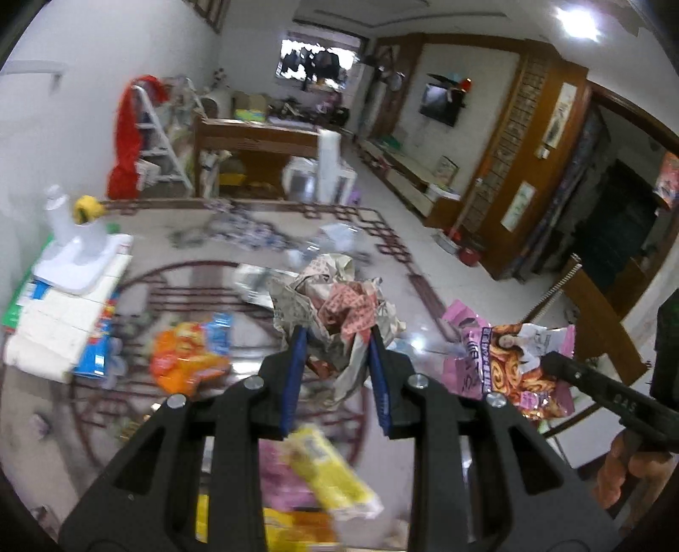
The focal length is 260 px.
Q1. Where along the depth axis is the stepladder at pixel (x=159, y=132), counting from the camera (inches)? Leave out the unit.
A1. 28.0

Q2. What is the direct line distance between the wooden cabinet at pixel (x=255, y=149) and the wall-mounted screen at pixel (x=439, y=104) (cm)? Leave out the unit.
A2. 309.1

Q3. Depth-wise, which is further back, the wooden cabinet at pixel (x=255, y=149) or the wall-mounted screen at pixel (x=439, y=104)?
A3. wall-mounted screen

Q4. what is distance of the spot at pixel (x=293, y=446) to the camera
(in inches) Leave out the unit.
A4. 8.3

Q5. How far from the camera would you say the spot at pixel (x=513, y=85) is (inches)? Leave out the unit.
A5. 64.6

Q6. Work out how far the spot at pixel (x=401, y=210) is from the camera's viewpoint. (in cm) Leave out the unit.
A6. 276.8

